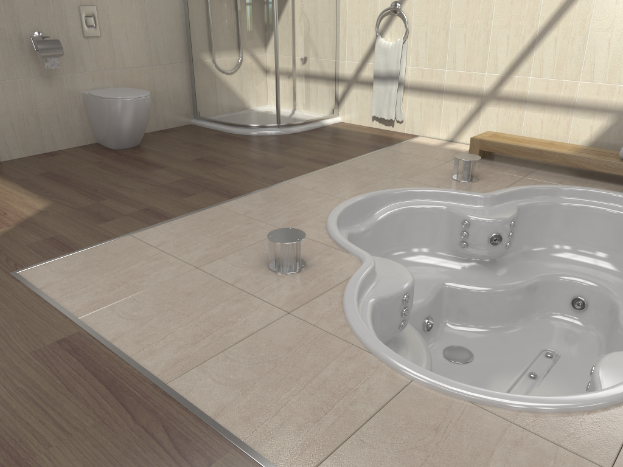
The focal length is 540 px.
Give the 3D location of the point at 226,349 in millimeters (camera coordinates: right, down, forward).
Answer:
(-258, 352, 1637)

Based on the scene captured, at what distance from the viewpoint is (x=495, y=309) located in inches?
111

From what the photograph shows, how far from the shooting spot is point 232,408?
140 cm

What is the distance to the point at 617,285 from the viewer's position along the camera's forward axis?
279 cm

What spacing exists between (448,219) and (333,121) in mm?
1958

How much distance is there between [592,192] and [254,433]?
7.92 ft

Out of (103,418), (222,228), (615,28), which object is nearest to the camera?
(103,418)

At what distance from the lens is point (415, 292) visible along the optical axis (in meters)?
2.73

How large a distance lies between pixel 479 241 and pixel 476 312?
0.38m

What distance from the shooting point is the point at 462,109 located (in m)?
3.86

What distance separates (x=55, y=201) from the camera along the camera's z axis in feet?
9.29

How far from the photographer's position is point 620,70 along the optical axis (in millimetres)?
3134

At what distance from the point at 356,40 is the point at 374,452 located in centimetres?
365

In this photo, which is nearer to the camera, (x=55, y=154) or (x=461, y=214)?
(x=461, y=214)

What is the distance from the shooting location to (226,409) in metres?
1.39

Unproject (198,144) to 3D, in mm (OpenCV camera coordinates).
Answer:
(-823, -650, 3933)

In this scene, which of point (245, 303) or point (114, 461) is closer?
point (114, 461)

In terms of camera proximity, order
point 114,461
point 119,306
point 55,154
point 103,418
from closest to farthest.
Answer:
point 114,461 → point 103,418 → point 119,306 → point 55,154

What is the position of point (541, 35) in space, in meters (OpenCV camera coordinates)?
(1.43, -1.23, 3.36)

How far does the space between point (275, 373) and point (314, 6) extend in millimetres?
3306

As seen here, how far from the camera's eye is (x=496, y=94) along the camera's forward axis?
3661 mm

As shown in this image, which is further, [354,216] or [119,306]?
[354,216]

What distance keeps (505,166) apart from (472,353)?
131cm
